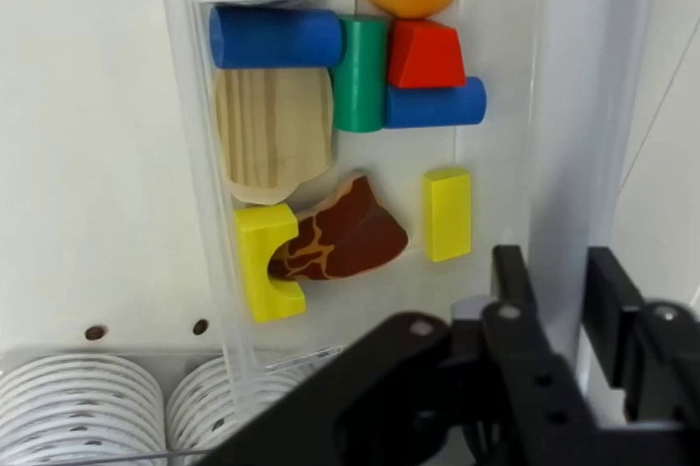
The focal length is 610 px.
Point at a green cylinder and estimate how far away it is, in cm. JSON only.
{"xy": [358, 76], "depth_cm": 31.5}
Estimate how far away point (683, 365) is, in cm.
10.1
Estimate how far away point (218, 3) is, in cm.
26.8
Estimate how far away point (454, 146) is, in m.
0.390
